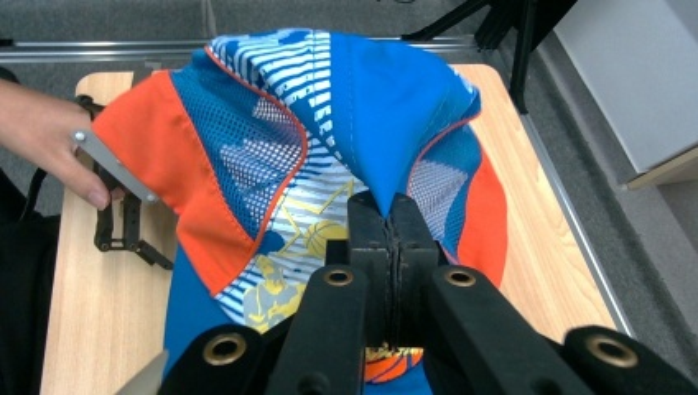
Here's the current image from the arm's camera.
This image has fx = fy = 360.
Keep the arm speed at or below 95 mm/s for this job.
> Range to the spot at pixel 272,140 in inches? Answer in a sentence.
The spot at pixel 272,140 is at a depth of 5.5 inches.
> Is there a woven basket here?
No, there isn't one.
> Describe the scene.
A black gripper reaches over a light wooden surface toward a colorful fabric item with blue, orange, striped and mesh parts. A person's hand is at the left, next to a second gripper-like metal and black mechanism. The floor around the table is grey.
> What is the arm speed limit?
The arm speed limit is 95 mm/s.
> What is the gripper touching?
It is pinching a piece of blue fabric.
